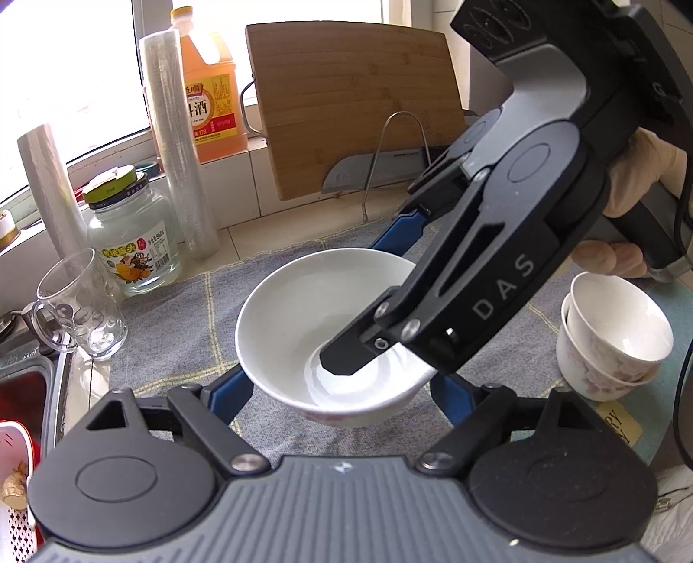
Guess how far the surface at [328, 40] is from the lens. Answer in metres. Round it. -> approximately 0.35 m
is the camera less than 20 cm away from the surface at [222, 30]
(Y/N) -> N
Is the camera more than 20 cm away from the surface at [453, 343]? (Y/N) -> N
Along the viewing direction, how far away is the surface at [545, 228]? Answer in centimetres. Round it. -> approximately 6 cm
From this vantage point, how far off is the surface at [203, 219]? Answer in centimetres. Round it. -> approximately 39 cm
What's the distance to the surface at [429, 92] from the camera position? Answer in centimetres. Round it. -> approximately 44 cm
